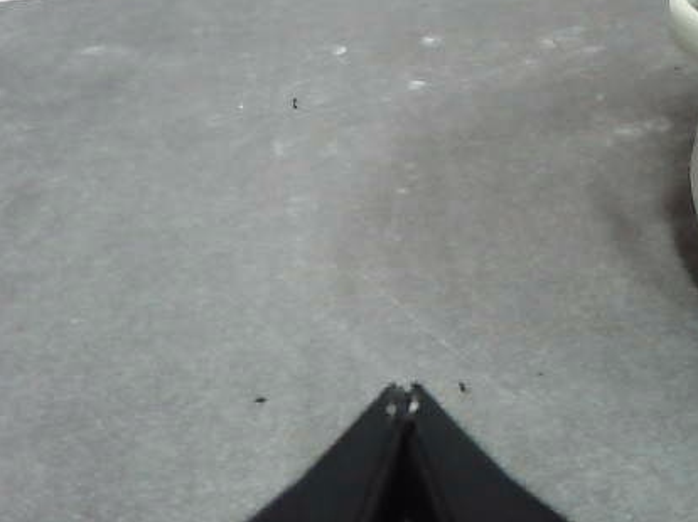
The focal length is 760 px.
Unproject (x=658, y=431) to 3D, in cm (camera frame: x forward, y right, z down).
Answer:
(24.2, 10.0, 5.5)

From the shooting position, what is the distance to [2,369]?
305 mm

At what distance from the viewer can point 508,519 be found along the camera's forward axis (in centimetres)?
8.5

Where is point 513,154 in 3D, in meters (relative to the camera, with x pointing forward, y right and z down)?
(0.396, 0.086, -0.056)

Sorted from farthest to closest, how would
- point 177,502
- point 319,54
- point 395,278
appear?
point 319,54 > point 395,278 > point 177,502

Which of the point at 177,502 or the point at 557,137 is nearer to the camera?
the point at 177,502

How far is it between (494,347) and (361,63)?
0.293m

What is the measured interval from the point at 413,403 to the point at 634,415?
15.6 cm

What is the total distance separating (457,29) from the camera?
0.550m

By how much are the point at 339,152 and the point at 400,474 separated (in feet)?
1.047

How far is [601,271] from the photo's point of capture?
31.0cm

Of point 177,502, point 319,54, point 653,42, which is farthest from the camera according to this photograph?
point 319,54

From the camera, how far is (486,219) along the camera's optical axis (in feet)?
1.152

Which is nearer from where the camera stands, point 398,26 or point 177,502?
point 177,502

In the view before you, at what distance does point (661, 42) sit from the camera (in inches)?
19.26

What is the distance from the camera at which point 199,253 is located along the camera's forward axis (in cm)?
35.4

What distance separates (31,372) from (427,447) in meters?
0.238

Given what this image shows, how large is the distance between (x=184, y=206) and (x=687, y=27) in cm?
25.7

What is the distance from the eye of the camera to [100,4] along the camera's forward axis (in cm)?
68.2

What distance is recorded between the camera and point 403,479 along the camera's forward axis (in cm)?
11.5

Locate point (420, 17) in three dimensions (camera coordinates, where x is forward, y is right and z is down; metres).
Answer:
(0.578, 0.054, -0.185)

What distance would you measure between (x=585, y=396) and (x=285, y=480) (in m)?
0.104

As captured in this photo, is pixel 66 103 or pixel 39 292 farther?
pixel 66 103
